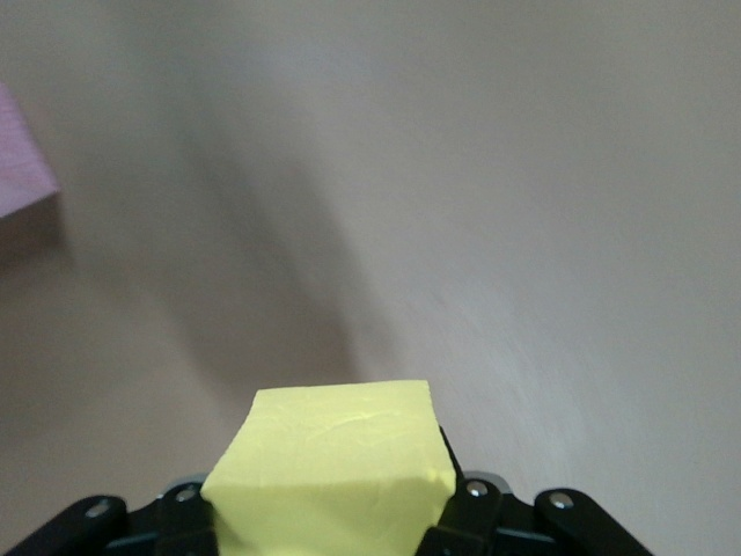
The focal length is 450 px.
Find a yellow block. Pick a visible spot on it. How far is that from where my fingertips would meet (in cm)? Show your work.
Where the fingertips would meet: pixel (343, 443), depth ≈ 16.4 cm
Yellow block: pixel (330, 469), depth ≈ 11.1 cm
Ahead = object depth - fingertip depth = 11.1 - 16.4 = -5.3 cm
Right of the fingertips ≈ 0.0 cm
Down from the fingertips ≈ -1.3 cm
Straight-line distance = sqrt(ahead^2 + right^2 + down^2) = sqrt((-5.3)^2 + 0.0^2 + (-1.3)^2) = 5.5 cm
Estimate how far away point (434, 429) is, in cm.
12.9
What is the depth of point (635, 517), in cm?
25.0
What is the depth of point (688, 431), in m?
0.25
